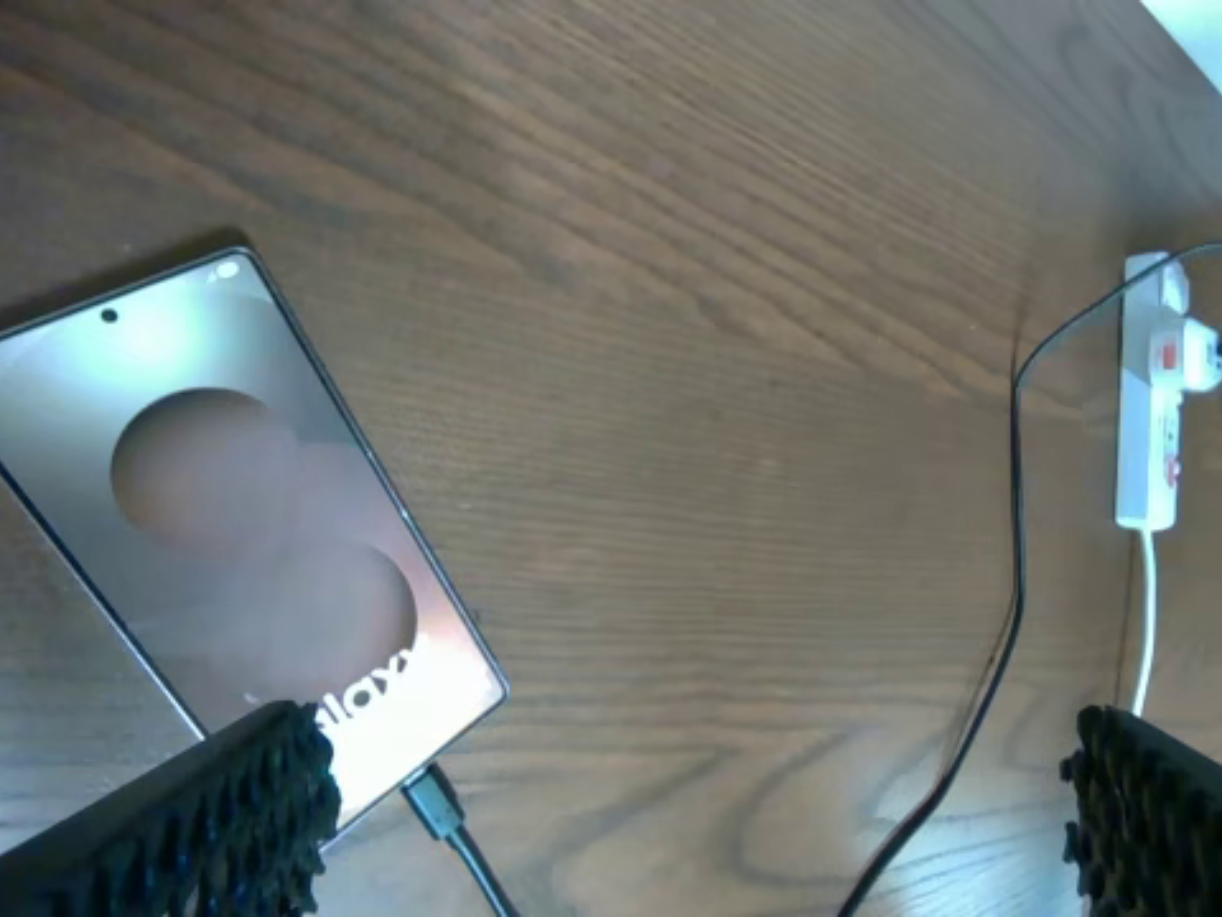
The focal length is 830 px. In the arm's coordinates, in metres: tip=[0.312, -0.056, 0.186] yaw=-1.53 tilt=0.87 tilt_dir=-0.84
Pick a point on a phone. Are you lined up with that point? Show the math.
Phone: at (151, 411)
Going straight down, the gripper lands at: (275, 597)
Error right in the picture ≈ -0.032 m
Error up in the picture ≈ 0.050 m
Picture right, in the arm's axes = (cos(yaw), sin(yaw)) = (cos(-1.53), sin(-1.53)) = (0.041, -0.999)
Picture up, in the arm's axes = (-sin(yaw), cos(yaw)) = (0.999, 0.041)
Move = error right * picture right + error up * picture up = -0.032 * (0.041, -0.999) + 0.050 * (0.999, 0.041) = (0.049, 0.034) m
New position = tip + move = (0.312, -0.056) + (0.049, 0.034) = (0.361, -0.022) m
Length of the move = sqrt(0.049^2 + 0.034^2) = 0.060 m
Lined up (within 0.02 m)? 0.060 >= 0.02, so no
